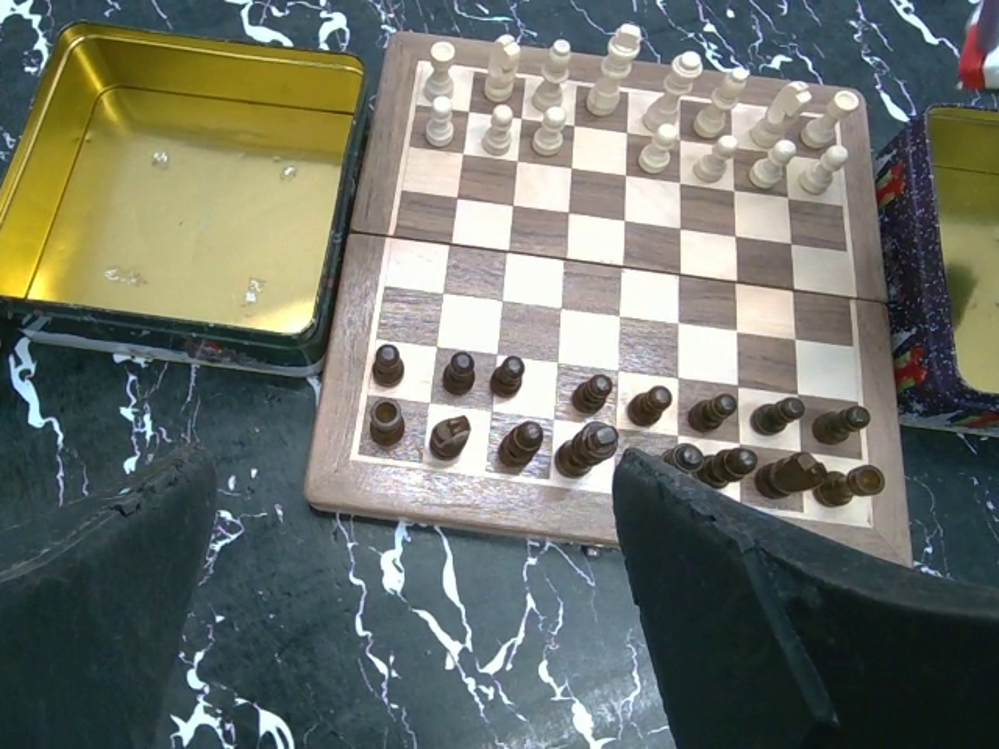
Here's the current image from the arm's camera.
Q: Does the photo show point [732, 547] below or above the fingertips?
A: Below.
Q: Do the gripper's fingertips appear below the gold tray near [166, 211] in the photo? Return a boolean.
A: True.
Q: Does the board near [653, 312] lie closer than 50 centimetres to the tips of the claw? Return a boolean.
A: True
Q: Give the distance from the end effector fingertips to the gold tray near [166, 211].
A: Approximately 11.8 inches.
